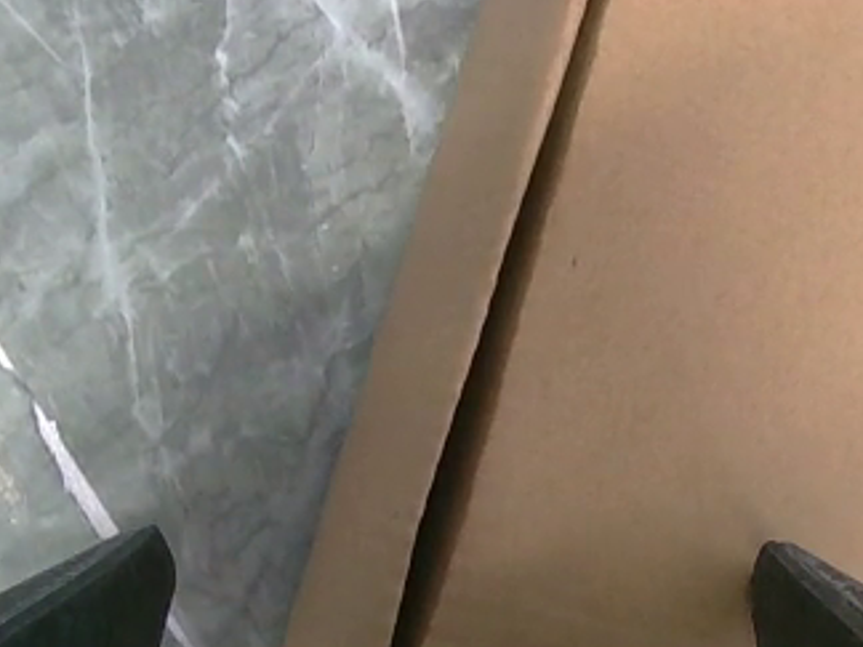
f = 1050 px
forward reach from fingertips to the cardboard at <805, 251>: 4 cm.
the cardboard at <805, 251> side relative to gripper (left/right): Right.
